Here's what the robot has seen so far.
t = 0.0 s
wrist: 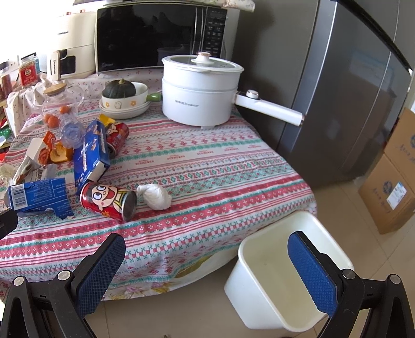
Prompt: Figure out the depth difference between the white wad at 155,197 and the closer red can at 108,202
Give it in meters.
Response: 0.040

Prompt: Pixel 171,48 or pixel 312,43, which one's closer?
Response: pixel 312,43

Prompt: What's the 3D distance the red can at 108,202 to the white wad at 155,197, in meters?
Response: 0.075

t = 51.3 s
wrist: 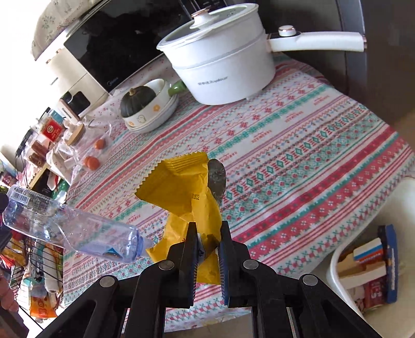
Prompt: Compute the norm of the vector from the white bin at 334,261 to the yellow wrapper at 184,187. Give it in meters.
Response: 0.231

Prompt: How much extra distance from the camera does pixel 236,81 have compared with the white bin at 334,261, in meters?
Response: 0.134

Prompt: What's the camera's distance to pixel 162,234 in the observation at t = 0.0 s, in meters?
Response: 0.275

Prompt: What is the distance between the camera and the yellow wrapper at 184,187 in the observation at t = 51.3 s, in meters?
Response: 0.120

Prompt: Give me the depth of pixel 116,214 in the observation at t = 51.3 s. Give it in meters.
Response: 0.374

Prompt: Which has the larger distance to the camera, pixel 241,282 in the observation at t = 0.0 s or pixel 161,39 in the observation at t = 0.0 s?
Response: pixel 161,39 in the observation at t = 0.0 s

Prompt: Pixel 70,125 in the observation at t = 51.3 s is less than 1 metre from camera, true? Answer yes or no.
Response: yes

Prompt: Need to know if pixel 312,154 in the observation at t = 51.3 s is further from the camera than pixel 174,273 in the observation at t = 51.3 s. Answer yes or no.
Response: yes

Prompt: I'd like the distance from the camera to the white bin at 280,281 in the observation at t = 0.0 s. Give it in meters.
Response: 0.484

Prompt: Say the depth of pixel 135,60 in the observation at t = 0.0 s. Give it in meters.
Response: 0.535

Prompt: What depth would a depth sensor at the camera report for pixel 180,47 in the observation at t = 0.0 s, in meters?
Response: 0.556

